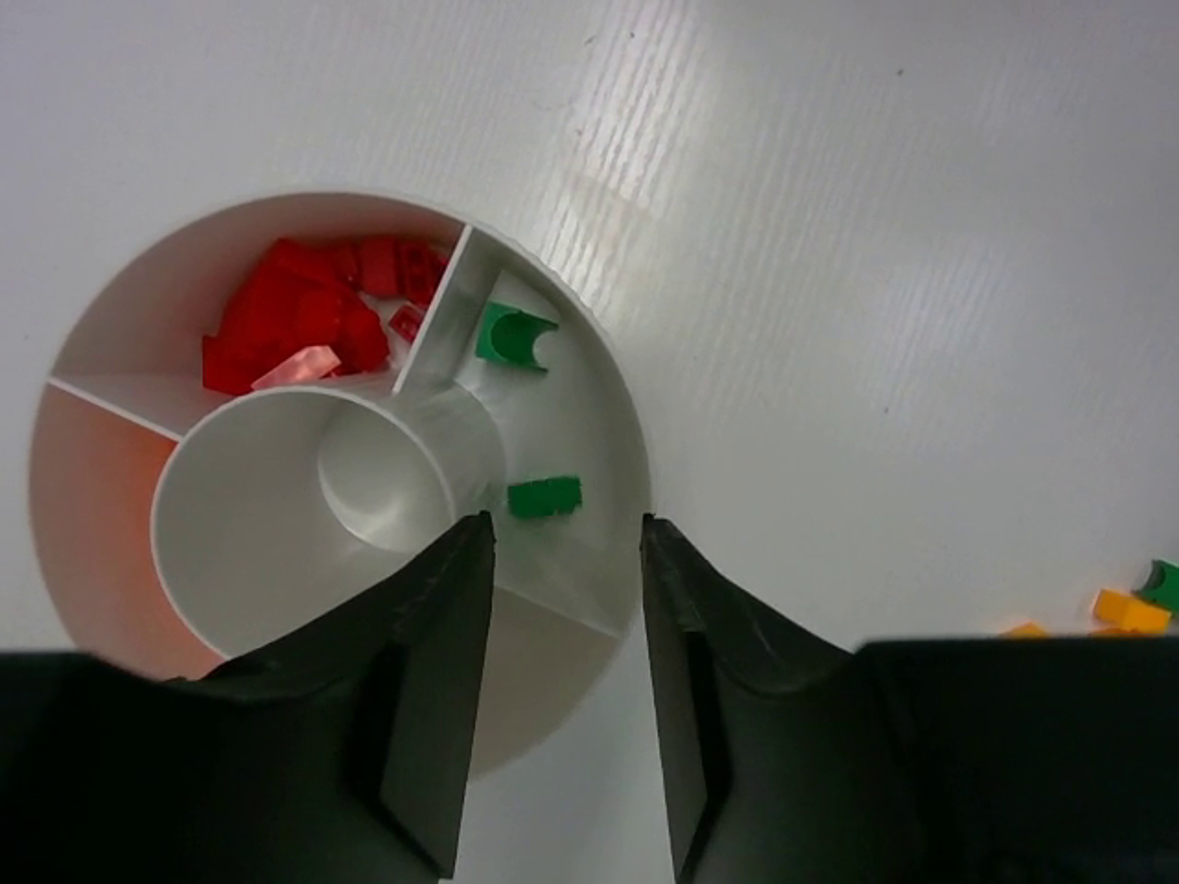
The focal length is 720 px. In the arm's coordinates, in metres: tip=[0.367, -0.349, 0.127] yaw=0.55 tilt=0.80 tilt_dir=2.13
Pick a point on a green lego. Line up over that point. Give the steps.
Green lego: at (498, 339)
Where the gripper would land: (578, 482)
Error right in the image ≈ -0.022 m
Error up in the image ≈ 0.044 m
Image right, in the arm's axes = (cos(yaw), sin(yaw)) = (cos(0.55), sin(0.55)) = (0.853, 0.523)
Image up, in the arm's axes = (-sin(yaw), cos(yaw)) = (-0.523, 0.853)
Move = error right × image right + error up × image up = -0.022 × (0.853, 0.523) + 0.044 × (-0.523, 0.853) = (-0.042, 0.026) m
New position = tip + move = (0.367, -0.349) + (-0.042, 0.026) = (0.325, -0.323) m
Length of the move = √((-0.042)² + 0.026²) = 0.049 m
Lined up already (within 0.02 m)? 0.049 ≥ 0.02, so no
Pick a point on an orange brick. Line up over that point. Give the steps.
Orange brick: at (1115, 608)
Where the gripper would land: (578, 482)
Error right in the image ≈ 0.199 m
Error up in the image ≈ -0.054 m
Image right, in the arm's axes = (cos(yaw), sin(yaw)) = (cos(0.55), sin(0.55)) = (0.853, 0.523)
Image up, in the arm's axes = (-sin(yaw), cos(yaw)) = (-0.523, 0.853)
Move = error right × image right + error up × image up = 0.199 × (0.853, 0.523) + (-0.054) × (-0.523, 0.853) = (0.198, 0.058) m
New position = tip + move = (0.367, -0.349) + (0.198, 0.058) = (0.565, -0.291) m
Length of the move = √(0.198² + 0.058²) = 0.206 m
Lined up already (within 0.02 m)? 0.206 ≥ 0.02, so no
